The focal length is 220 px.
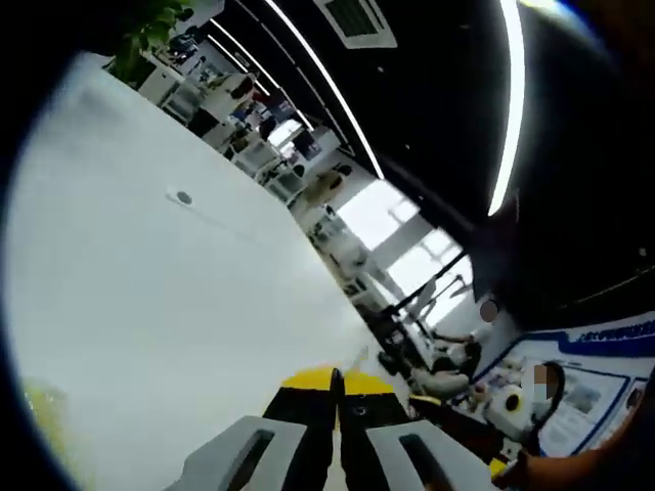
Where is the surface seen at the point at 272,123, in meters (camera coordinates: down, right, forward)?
(-1.818, -0.837, 2.225)

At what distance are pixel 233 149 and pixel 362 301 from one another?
2.28 m

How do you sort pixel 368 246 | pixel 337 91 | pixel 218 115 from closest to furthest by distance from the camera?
pixel 218 115
pixel 337 91
pixel 368 246

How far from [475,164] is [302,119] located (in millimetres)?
5121

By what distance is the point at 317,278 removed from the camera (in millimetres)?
738

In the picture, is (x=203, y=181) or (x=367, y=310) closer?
(x=203, y=181)

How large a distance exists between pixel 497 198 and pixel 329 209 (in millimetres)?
3236

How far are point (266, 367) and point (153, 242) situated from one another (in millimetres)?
231

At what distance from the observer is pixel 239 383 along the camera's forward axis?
0.657ft

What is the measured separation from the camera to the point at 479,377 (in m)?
2.86

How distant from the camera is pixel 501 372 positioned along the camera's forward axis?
90.41 inches

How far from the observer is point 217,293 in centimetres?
27.7

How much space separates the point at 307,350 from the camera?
14.63 inches

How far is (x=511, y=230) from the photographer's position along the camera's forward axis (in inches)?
30.28

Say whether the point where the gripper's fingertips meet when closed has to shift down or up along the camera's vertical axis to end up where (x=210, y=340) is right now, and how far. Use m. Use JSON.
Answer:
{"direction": "down", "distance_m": 0.035}

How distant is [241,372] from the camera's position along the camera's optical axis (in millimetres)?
214

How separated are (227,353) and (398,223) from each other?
16.222 feet

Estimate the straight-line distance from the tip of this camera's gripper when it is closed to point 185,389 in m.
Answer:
0.15

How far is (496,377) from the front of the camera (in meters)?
2.29

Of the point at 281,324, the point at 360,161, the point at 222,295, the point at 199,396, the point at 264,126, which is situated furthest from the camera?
the point at 360,161

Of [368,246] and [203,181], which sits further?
[368,246]

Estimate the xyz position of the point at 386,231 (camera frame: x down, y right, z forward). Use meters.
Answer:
(-0.788, 1.092, 4.843)

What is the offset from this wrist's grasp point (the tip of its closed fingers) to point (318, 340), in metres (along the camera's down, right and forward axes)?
(0.104, -0.039, 0.309)

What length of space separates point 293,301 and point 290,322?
80 mm

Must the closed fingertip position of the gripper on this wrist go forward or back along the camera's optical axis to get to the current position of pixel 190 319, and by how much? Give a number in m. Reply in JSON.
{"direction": "forward", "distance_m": 0.079}

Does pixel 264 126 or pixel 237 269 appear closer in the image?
pixel 237 269

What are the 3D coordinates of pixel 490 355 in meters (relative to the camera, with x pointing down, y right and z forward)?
(1.671, 2.847, 3.067)
